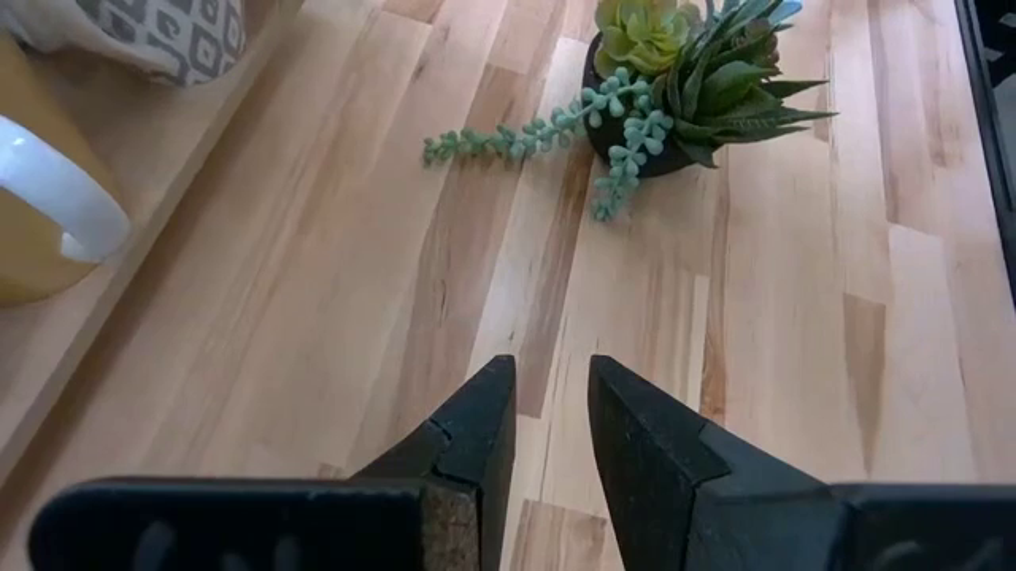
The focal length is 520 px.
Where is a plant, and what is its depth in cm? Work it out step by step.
Pixel: (643, 29)
Opposite edges: (602, 38), (686, 38)
Size in the image = 686 - 602 = 84 px
Real size ≈ 4.7 cm
Distance = focal length * real size / size in the image = 520 * 4.7 / 84 = 29.1 cm
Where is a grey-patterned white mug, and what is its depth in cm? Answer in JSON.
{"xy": [178, 38], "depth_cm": 23.0}
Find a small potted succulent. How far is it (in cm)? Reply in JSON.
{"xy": [683, 95], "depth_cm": 26.5}
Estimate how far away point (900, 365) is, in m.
0.324
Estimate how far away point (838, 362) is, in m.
0.316
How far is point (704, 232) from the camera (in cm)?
33.6
